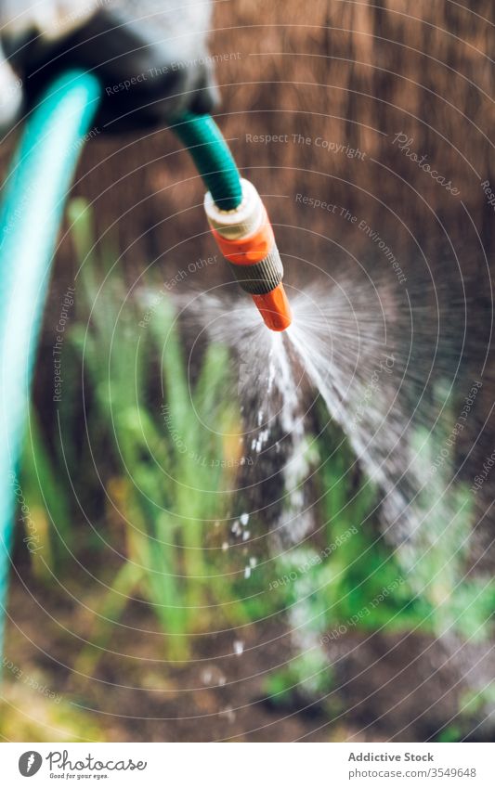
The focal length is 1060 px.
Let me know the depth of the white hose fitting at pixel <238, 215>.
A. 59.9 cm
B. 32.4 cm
A. 59.9 cm
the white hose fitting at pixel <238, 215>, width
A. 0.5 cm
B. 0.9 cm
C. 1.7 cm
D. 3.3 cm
D. 3.3 cm
